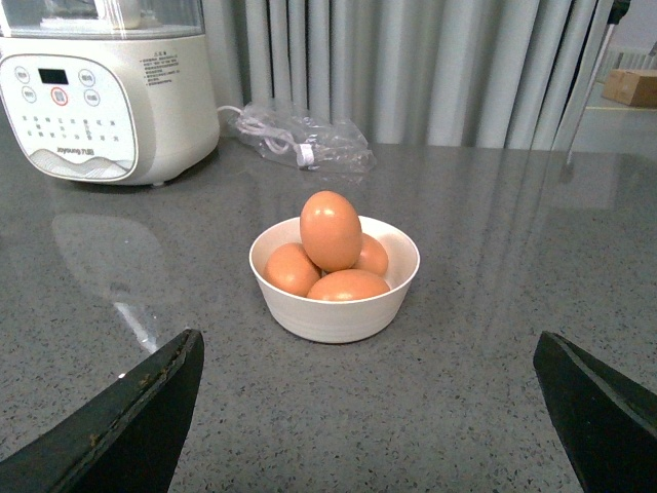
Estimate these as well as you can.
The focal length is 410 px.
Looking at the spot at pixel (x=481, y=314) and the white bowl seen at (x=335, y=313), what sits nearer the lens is the white bowl seen at (x=335, y=313).
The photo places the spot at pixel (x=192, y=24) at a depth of 0.593 m.
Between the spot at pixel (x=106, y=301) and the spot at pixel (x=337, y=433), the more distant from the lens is the spot at pixel (x=106, y=301).
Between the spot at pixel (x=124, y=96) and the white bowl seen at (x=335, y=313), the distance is 0.335 m.
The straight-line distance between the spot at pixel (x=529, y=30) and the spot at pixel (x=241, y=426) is 0.644 m.
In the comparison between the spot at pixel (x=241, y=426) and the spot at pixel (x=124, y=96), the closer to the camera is the spot at pixel (x=241, y=426).
